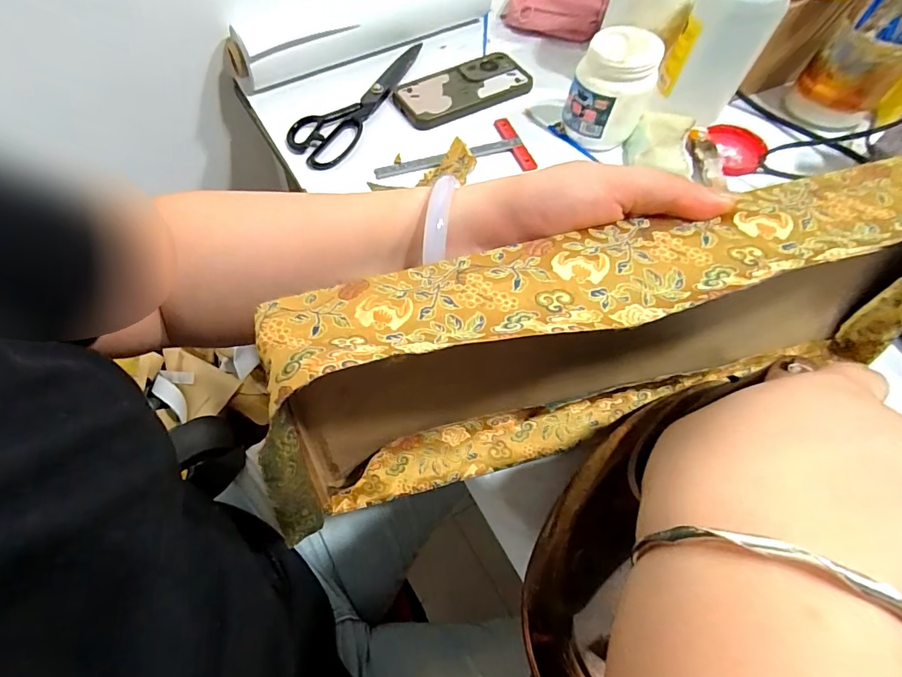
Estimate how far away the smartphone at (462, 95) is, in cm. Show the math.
Edge pixels: (400, 113), (523, 69)
Real span parallel to the image plane ≈ 15.9 cm
Apparent span = √((523 − 400)² + (113 − 69)²) = 131 px
Focal length ≈ 460 px
Distance from the camera = focal length × real span ÷ apparent span = 460 × 15.9 ÷ 131 = 55.8 cm
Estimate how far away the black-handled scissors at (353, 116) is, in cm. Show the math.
Edge pixels: (286, 139), (420, 51)
Real span parallel to the image plane ≈ 19.8 cm
Apparent span = √((420 − 286)² + (139 − 51)²) = 160 px
Distance from the camera = focal length × real span ÷ apparent span = 460 × 19.8 ÷ 160 = 56.9 cm
